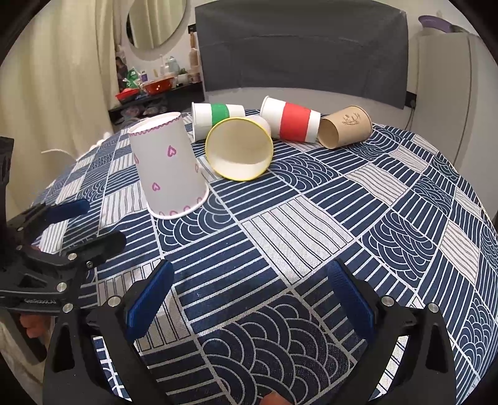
Input: With the gripper opened to 20 cm, will the yellow-rimmed cup at (239, 145) fit between the fingers? Write 1 for yes and 0 for no.
Output: 1
Input: How far away from the viewer does the yellow-rimmed cup at (239, 145) sit, in cm?
Output: Approximately 19.7 cm.
